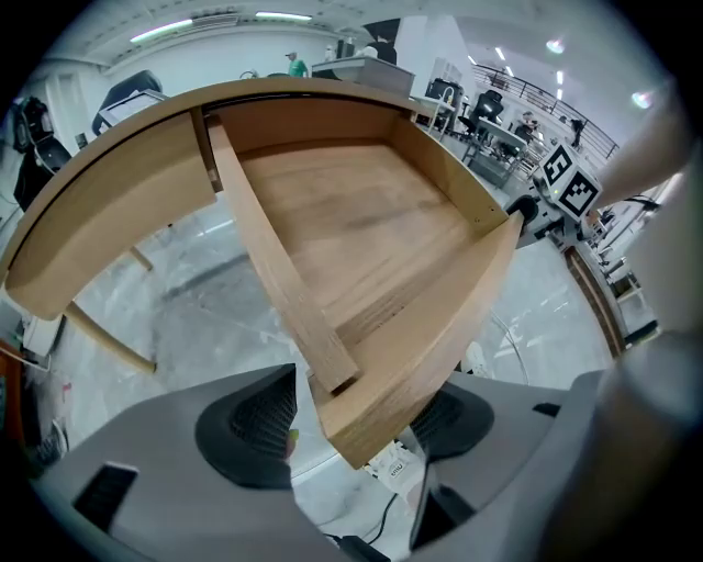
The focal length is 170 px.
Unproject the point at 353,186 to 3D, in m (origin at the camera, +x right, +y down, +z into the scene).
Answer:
(0.005, -0.128, 0.199)

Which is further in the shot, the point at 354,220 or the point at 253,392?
the point at 354,220

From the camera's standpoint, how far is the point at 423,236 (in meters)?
0.20

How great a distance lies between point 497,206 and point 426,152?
0.16 m

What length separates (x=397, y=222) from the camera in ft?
0.64

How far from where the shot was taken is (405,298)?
15.6cm

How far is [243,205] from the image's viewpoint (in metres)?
0.07

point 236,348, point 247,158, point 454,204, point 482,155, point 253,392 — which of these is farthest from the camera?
point 482,155

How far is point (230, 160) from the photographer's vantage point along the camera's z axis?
9.3 centimetres

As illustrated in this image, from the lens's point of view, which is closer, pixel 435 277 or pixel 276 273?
pixel 276 273

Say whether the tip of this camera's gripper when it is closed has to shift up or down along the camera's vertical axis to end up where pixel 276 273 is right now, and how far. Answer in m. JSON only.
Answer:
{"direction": "up", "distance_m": 0.058}

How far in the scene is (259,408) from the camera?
55 mm

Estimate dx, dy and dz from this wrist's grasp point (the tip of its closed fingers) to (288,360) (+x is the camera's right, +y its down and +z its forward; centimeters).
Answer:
(-15.3, 13.1, 25.0)

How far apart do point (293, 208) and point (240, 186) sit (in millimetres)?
86

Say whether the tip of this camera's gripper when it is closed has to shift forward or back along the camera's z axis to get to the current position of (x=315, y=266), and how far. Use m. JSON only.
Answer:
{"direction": "forward", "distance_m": 0.032}

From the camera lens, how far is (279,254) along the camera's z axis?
0.08 meters

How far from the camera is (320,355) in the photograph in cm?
6.6

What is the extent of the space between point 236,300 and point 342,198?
417mm

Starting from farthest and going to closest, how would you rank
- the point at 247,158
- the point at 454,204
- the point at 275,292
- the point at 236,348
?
the point at 236,348
the point at 454,204
the point at 247,158
the point at 275,292

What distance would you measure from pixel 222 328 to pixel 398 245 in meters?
0.47

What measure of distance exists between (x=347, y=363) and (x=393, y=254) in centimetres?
13.2

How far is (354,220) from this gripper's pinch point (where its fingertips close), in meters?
0.14

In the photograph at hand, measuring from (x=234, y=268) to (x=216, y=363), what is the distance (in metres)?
0.29

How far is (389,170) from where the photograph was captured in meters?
0.24

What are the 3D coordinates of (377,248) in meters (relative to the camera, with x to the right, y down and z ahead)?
(0.029, -0.036, 0.169)

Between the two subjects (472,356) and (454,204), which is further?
(472,356)

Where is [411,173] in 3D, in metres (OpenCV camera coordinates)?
(0.111, -0.198, 0.257)
